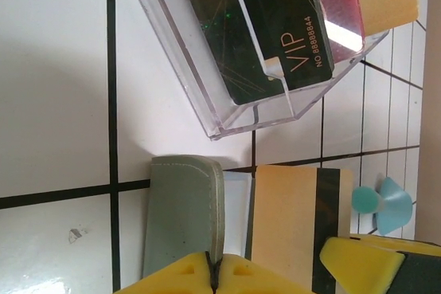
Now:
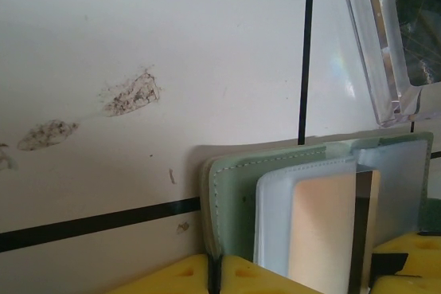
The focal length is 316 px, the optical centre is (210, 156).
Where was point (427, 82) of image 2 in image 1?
[247, 101]
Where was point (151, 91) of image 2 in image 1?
out of view
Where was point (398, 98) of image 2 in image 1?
[228, 115]
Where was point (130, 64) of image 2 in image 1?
out of view
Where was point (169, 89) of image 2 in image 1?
out of view
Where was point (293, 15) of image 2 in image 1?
[92, 47]
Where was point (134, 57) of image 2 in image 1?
out of view
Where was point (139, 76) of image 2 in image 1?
out of view
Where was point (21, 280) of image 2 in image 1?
out of view
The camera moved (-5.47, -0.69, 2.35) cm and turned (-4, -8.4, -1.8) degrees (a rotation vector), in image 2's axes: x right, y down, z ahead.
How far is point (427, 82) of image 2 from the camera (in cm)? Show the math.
In image 1: (247, 101)
Lens distortion: small
Without the rotation = (247, 101) rotated by (4, 8.4, 1.8) degrees = (298, 78)
Parallax in x = 298 - 427 = -129 px
Pixels from centre = 298 - 210 = 88 px
Depth = (focal length · move right - pixels from centre · move ahead) / parallax = (316 · (-5.47) - 88 · 2.35) / (-129) = (-1728.52 - 206.8) / (-129) = -1935.32 / (-129) = 15.0 cm
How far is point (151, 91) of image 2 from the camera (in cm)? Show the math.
In image 1: out of view, so can't triangulate
Depth ≈ 7.7 cm
